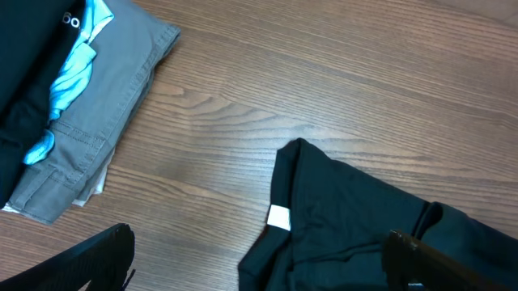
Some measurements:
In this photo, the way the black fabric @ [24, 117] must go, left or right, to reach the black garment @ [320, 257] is right.
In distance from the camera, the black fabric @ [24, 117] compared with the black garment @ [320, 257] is closer.
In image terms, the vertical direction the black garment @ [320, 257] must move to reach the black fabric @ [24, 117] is up.
